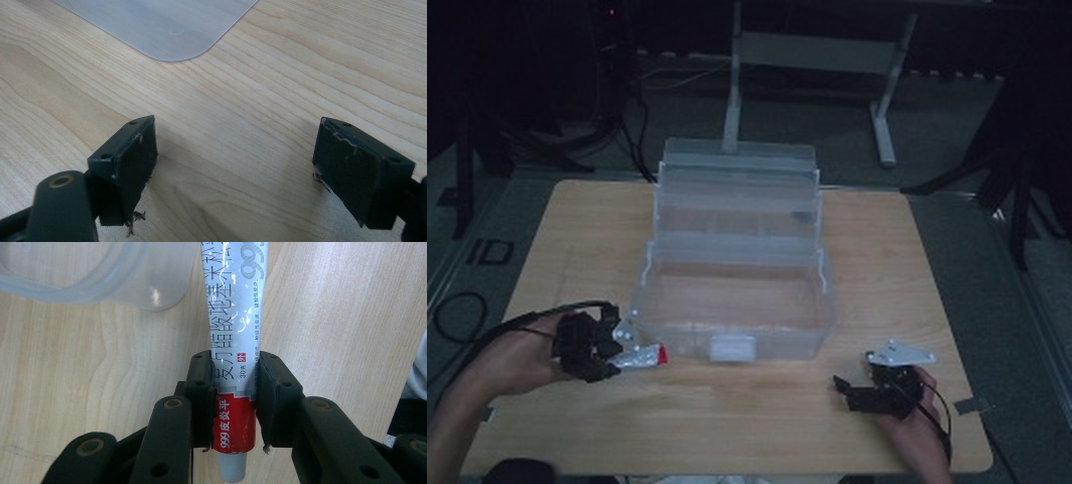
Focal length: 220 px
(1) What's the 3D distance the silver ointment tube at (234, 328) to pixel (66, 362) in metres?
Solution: Best guess: 0.186 m.
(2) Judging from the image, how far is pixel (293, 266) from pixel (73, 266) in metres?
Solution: It comes to 0.184 m.
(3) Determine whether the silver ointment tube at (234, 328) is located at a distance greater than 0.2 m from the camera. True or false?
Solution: false
